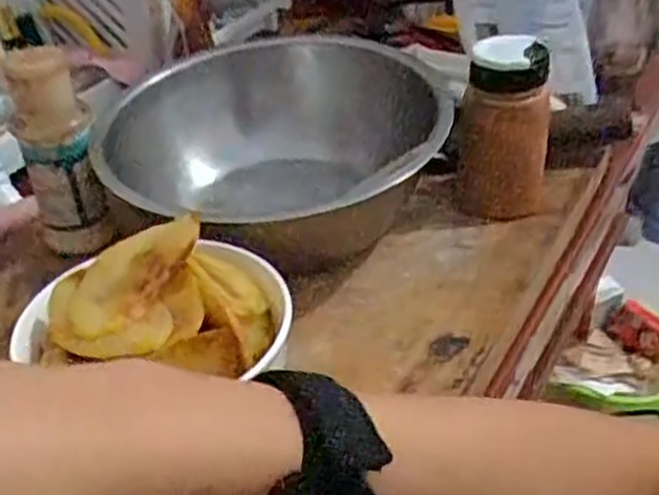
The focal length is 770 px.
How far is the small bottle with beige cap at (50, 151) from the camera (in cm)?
47.8
